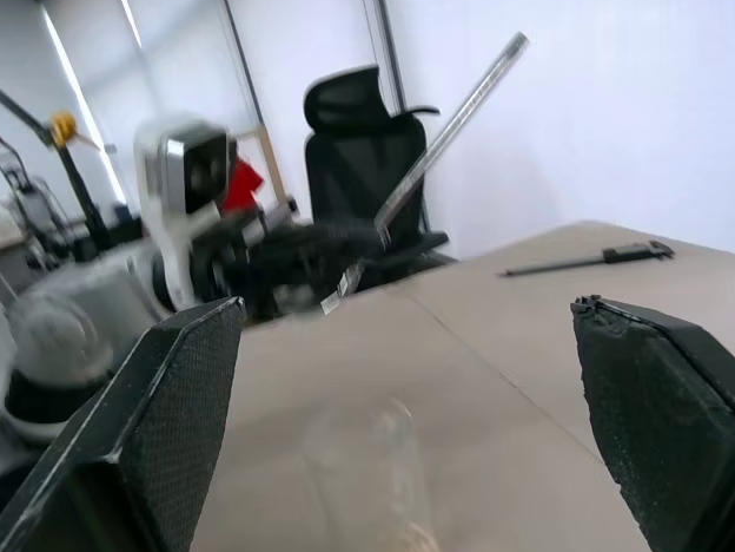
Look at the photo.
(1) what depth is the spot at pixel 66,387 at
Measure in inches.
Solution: 12.9 in, roughly.
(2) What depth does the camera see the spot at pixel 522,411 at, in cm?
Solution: It's roughly 41.7 cm from the lens.
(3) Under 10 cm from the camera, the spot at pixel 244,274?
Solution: No.
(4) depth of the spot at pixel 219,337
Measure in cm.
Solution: 8.7 cm or so.
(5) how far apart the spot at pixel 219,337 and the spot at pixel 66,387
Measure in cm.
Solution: approx 31.3 cm
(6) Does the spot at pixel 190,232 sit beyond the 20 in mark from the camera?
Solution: No.
